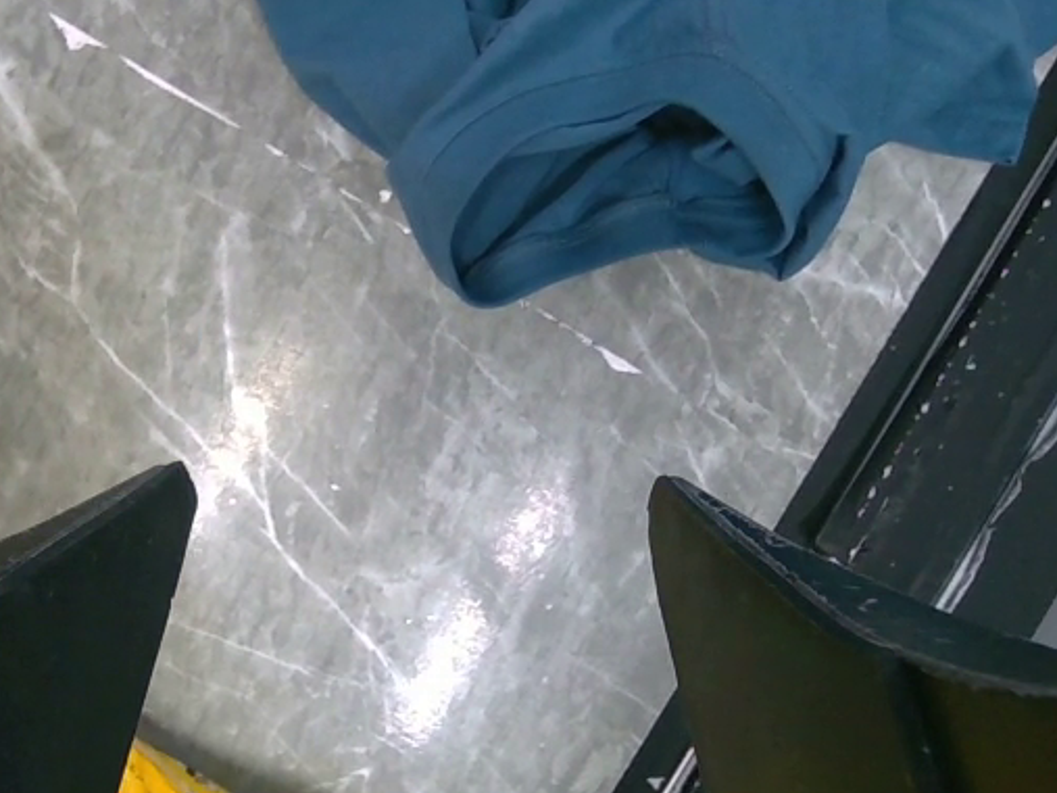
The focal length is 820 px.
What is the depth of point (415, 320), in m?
0.398
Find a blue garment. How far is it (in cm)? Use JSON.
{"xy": [641, 71], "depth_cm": 30.0}
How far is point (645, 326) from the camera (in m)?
0.405
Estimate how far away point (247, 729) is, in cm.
40.4
